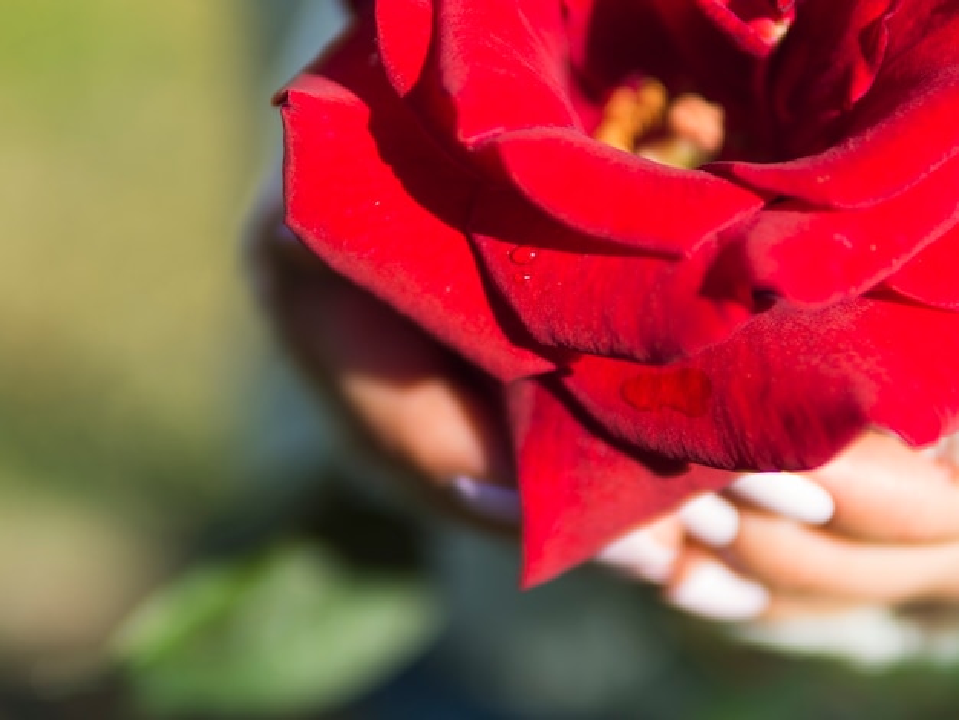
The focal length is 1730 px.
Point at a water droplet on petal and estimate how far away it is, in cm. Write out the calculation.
Pixel: (670, 391)
Opposite edges: (621, 389), (711, 391)
Span in pixels = √((711 - 621)² + (391 - 389)²) = 90 px
Real span ≈ 1.1 cm
Distance = focal length × real span / span in pixels = 1730 × 1.1 / 90 = 21.1 cm
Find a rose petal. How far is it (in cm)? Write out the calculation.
Pixel: (391, 209)
Opposite edges: (305, 77), (501, 377)
Span in pixels = √((501 - 305)² + (377 - 77)²) = 358 px
Real span ≈ 4.4 cm
Distance = focal length × real span / span in pixels = 1730 × 4.4 / 358 = 21.3 cm
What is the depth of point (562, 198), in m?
0.193
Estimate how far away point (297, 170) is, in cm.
21.1
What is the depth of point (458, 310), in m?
0.212
